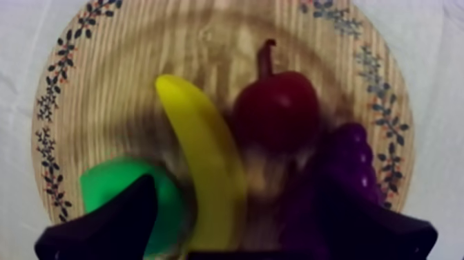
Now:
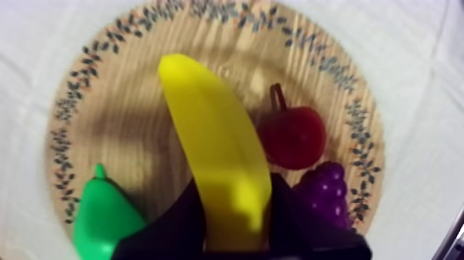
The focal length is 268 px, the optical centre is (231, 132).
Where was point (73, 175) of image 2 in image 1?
[61, 176]
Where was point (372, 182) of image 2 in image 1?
[402, 144]
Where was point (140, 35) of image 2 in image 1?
[111, 14]
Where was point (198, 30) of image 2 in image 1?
out of view
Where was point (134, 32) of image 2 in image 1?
[105, 13]
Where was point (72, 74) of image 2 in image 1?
[49, 69]
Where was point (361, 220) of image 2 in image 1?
[395, 191]
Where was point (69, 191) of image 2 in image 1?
[60, 195]
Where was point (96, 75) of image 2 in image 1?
[72, 64]
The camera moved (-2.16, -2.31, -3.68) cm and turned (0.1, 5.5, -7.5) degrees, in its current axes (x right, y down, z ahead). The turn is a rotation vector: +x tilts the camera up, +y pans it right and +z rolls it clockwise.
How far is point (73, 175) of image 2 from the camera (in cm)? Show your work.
Same point in image 1: (61, 176)
Lens distortion: too large to triangulate
Estimated depth ≈ 22.1 cm
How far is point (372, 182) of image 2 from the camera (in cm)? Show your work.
Same point in image 1: (402, 144)
Lens distortion: too large to triangulate
Estimated depth ≈ 22.7 cm
